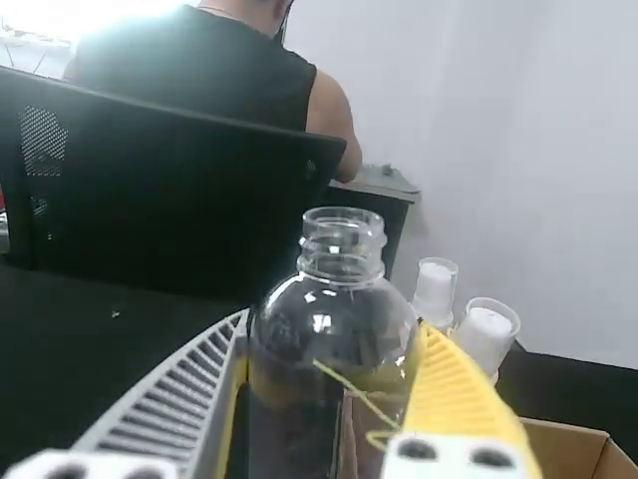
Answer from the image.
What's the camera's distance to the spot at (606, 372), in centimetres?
46.8 centimetres.

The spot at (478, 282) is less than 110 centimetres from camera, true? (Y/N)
N

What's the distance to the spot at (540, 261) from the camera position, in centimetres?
Around 122.3 centimetres.

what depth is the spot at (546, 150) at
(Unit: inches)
Close to 49.3 inches.

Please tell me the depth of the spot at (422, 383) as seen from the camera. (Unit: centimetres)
About 10.0 centimetres from the camera.

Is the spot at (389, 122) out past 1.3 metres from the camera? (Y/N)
Y

